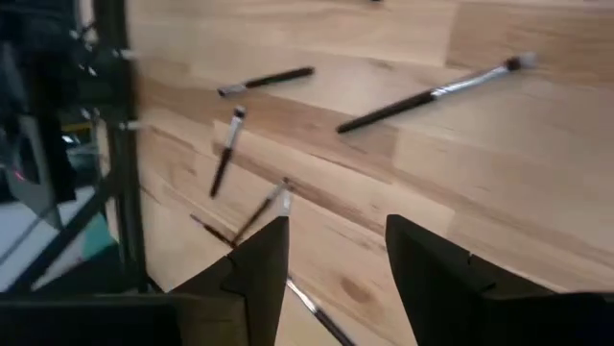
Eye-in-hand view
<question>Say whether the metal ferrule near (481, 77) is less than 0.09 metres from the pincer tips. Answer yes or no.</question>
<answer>no</answer>
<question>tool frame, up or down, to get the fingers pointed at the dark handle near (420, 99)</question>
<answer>up</answer>
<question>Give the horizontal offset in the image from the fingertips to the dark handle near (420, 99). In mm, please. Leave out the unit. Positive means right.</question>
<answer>60</answer>
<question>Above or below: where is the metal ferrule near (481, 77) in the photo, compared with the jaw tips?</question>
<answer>above</answer>
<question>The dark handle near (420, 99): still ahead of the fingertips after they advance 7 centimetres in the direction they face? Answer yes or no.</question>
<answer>yes</answer>
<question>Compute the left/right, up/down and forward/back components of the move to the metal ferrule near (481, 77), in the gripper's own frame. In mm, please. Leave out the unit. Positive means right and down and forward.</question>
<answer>89, -44, 96</answer>
